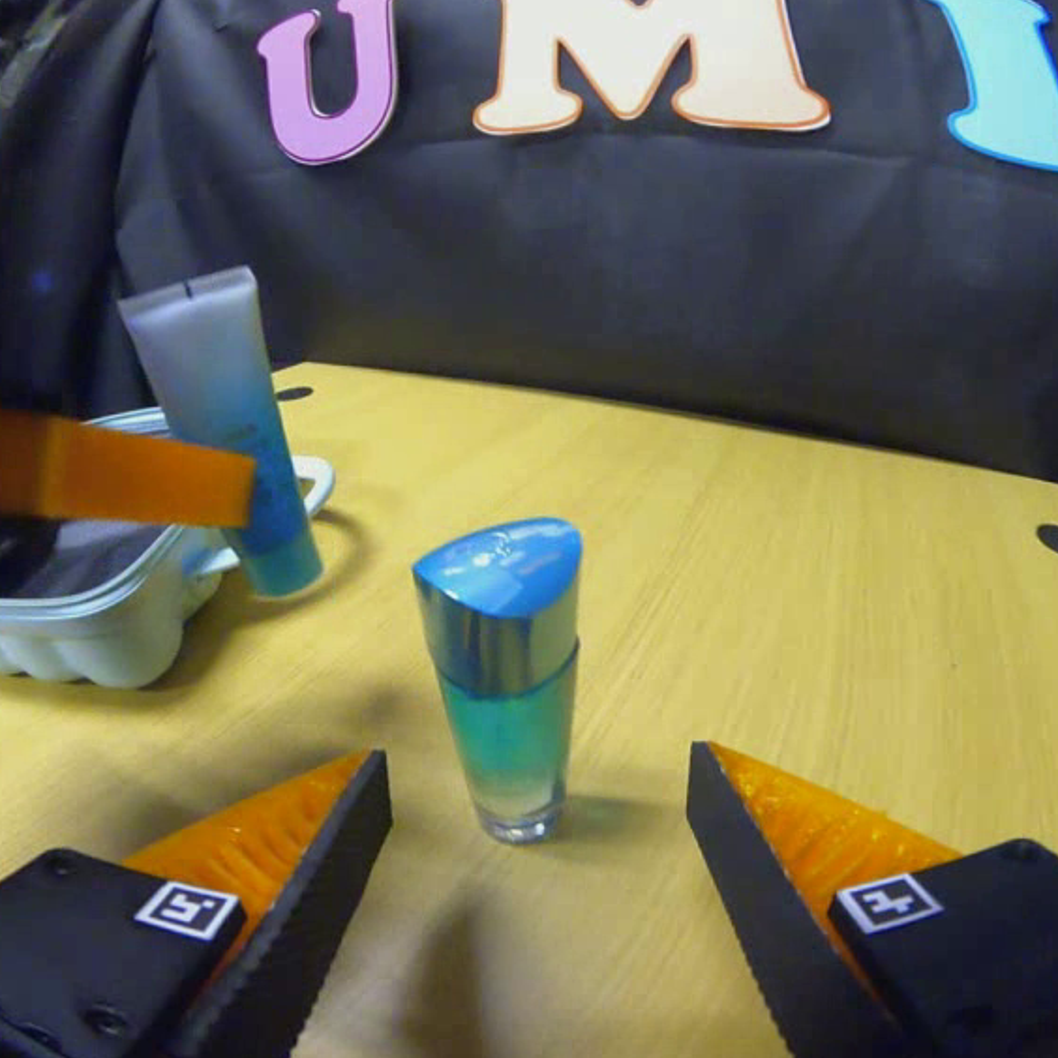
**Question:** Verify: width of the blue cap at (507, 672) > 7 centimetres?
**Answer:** no

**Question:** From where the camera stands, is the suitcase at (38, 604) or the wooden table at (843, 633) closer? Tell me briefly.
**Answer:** The suitcase is closer.

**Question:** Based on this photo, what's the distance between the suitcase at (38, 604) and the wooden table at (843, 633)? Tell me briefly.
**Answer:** Around 42.7 centimetres.

